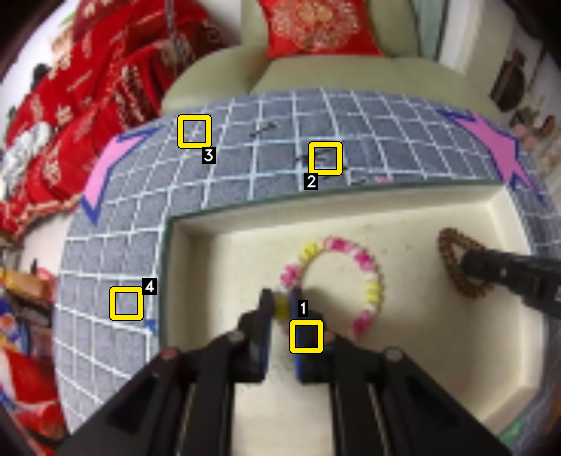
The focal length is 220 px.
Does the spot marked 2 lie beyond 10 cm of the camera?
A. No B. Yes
B
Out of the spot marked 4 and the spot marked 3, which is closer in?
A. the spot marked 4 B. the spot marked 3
A
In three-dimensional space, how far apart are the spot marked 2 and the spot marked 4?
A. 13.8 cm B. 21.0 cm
B
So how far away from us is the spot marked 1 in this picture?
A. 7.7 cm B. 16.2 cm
A
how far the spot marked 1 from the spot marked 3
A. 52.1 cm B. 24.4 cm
B
